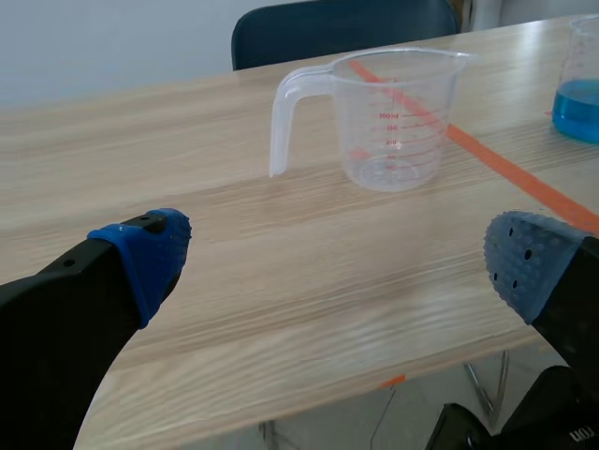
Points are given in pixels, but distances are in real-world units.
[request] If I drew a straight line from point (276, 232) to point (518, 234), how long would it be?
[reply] Approximately 17.8 centimetres.
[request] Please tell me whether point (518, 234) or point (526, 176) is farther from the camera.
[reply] Point (526, 176).
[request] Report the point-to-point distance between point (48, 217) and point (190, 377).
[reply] Approximately 21.9 centimetres.
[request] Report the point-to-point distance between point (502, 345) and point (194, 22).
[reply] Approximately 112.8 centimetres.
